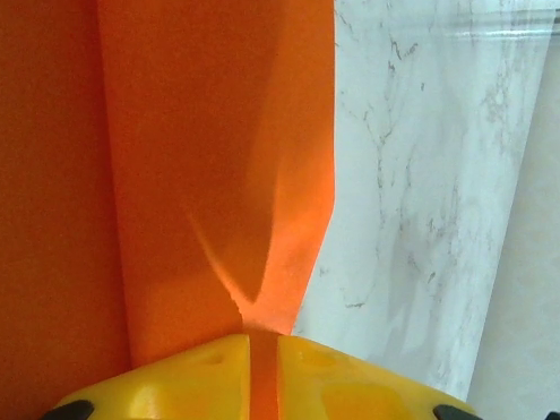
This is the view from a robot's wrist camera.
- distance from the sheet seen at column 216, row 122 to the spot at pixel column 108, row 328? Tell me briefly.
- Straight line: 3.9 cm.
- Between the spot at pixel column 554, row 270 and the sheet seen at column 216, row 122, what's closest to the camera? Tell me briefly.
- The sheet seen at column 216, row 122 is in front.
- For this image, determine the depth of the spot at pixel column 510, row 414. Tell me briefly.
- That's 62.1 cm.
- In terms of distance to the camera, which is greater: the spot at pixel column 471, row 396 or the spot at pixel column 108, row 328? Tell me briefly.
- The spot at pixel column 471, row 396, by depth.
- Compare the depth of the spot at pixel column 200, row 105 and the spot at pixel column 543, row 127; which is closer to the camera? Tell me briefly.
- The spot at pixel column 200, row 105, it seems.
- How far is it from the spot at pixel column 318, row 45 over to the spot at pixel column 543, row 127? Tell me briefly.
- approx 69.2 cm
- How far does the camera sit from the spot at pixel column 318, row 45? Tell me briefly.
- About 9.3 cm from the camera.
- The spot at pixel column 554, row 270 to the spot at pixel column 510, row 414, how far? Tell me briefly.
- roughly 21.1 cm
